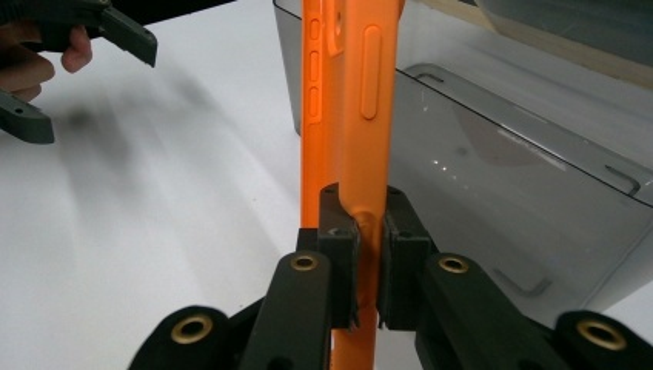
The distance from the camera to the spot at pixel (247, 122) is 0.288 m.
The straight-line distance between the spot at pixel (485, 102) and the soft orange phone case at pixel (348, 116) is 0.254 m.
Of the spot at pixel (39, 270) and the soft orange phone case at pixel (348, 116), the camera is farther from the spot at pixel (39, 270).
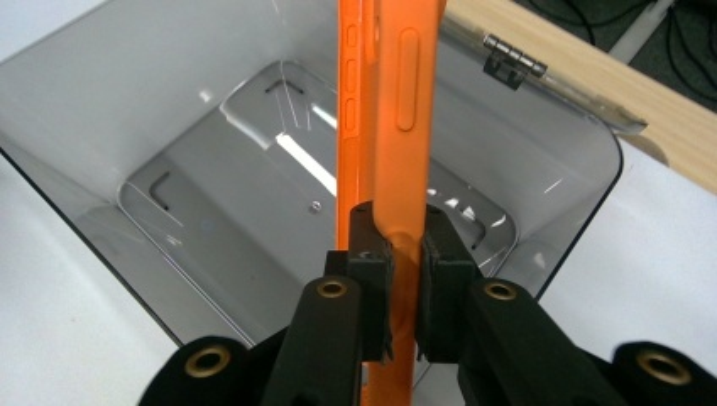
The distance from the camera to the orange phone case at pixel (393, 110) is 0.073 m.
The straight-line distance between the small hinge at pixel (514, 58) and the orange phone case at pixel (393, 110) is 0.121 m.
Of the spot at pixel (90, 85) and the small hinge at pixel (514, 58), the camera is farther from the spot at pixel (90, 85).
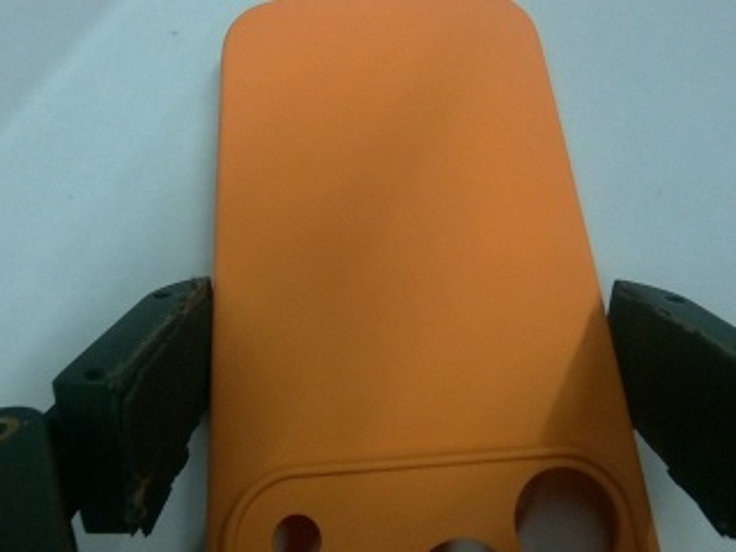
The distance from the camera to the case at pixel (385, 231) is 0.089 m.
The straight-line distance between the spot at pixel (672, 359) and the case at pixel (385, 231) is 0.049 m.
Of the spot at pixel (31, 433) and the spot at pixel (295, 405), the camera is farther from the spot at pixel (295, 405).
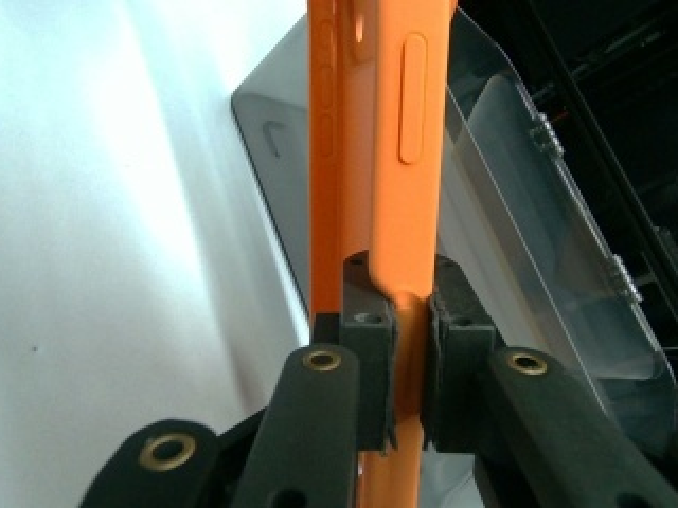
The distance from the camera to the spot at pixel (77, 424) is 0.124 m.
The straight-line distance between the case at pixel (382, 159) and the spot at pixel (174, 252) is 0.116 m.
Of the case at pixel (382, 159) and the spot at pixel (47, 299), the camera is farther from the spot at pixel (47, 299).
